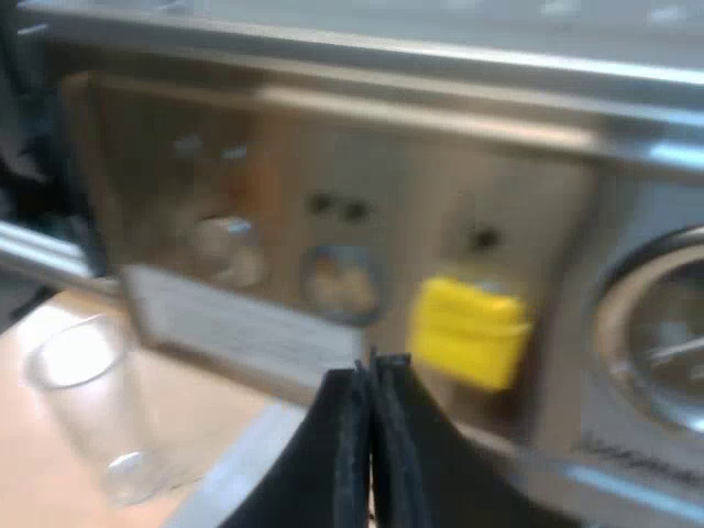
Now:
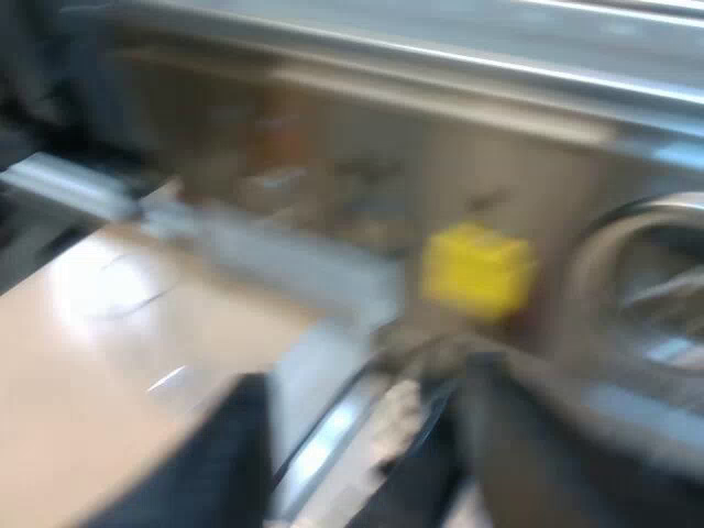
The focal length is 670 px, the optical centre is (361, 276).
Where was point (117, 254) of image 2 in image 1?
[74, 319]
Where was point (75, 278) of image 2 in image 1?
[29, 348]
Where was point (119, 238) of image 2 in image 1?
[77, 301]
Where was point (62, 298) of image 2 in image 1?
[15, 371]
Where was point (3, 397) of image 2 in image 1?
out of view
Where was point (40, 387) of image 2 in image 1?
out of view
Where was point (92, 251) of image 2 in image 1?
[48, 317]
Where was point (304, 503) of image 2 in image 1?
out of view
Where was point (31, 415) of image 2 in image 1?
out of view
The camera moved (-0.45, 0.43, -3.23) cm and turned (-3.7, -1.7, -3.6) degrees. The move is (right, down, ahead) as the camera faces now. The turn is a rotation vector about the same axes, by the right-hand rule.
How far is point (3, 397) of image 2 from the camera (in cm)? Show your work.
In image 1: out of view, so can't triangulate
Estimated depth ≈ 49.1 cm
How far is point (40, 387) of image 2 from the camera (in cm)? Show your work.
In image 1: out of view, so can't triangulate
Estimated depth ≈ 49.8 cm
